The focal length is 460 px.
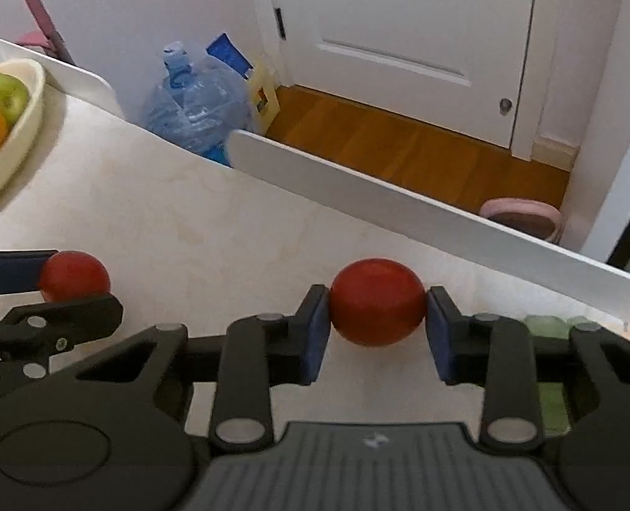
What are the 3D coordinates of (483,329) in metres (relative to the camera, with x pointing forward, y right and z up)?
(0.099, 0.037, -0.018)

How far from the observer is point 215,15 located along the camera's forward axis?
3.847 feet

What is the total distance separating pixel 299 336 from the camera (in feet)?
0.344

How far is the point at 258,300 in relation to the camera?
0.200 metres

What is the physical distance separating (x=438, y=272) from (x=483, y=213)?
0.406 meters

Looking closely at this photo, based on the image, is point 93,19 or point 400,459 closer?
point 400,459

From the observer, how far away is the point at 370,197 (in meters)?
0.187

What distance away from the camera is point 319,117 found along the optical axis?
1409 mm

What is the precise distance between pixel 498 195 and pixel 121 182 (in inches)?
42.09

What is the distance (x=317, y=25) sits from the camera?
1247 mm

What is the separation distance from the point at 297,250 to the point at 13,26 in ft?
3.032

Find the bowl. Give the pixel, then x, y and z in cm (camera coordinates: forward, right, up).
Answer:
[28,117], at (26.6, -20.3, 8.5)

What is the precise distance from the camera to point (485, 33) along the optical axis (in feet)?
3.150

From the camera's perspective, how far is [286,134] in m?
1.392

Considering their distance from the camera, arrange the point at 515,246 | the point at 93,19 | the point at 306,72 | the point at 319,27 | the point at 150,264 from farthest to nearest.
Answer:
the point at 306,72, the point at 319,27, the point at 93,19, the point at 150,264, the point at 515,246

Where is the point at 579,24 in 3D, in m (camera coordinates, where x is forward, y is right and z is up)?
(0.789, 0.568, 0.490)

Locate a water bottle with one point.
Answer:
(195, 104)

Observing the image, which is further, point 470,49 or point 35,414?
point 470,49

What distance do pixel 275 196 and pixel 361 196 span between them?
5.0 cm
